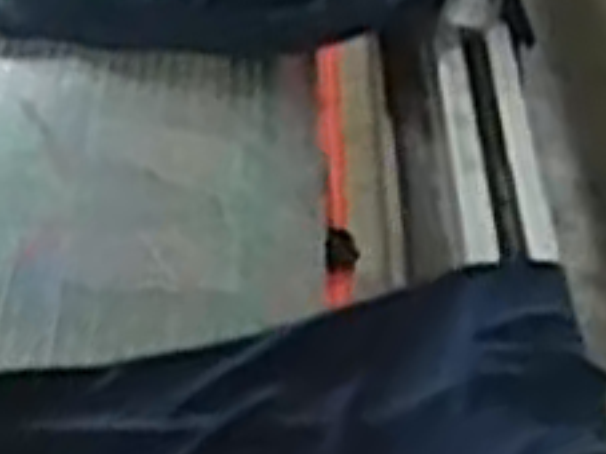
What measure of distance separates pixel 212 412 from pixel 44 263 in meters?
0.152

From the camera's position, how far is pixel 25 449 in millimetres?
795

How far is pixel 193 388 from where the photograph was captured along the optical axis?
85.1cm

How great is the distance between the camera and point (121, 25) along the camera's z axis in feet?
3.897

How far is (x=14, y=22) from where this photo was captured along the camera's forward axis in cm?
117.5

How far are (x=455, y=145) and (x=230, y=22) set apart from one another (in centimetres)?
19.3

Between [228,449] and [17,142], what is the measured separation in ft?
0.971

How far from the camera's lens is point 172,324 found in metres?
0.899

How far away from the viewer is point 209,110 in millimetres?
1099

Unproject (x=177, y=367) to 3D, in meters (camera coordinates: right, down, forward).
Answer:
(-0.061, 0.068, 0.872)

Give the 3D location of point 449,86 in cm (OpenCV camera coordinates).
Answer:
(9.0, -8.7, 112.5)

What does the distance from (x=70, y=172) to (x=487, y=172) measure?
9.37 inches

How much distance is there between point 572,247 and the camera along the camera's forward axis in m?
2.207

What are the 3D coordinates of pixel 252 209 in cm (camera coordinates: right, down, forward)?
(-2.8, -1.0, 99.4)

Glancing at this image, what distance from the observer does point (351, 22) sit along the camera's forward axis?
46.29 inches

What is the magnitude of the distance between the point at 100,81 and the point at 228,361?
0.300m

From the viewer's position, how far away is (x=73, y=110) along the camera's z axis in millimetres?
1065
